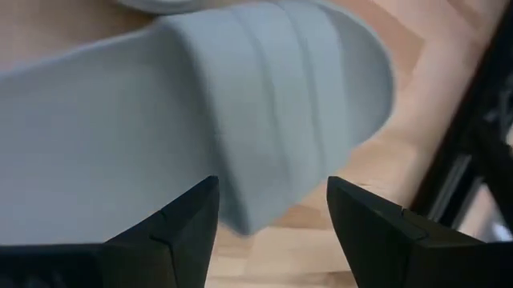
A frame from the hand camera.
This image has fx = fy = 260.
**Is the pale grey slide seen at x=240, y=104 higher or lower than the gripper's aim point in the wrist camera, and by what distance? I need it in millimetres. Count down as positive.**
-28

